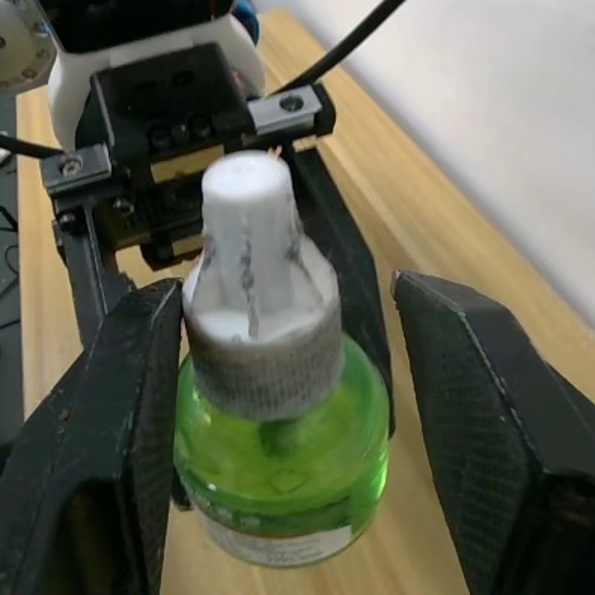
What's the white cap at (262,312)'s width? Use millimeters.
=> 24 mm
What's the biggest dimension of the white cap at (262,312)?
[A] 174 mm [B] 43 mm [C] 68 mm [D] 109 mm
=> [B] 43 mm
Give me the depth of the round green liquid bottle at (286,490).
[A] 47 mm [B] 22 mm [C] 101 mm
=> [C] 101 mm
How far away from the viewer does the white cap at (262,312) sit?
[A] 86 mm [B] 159 mm
=> [A] 86 mm
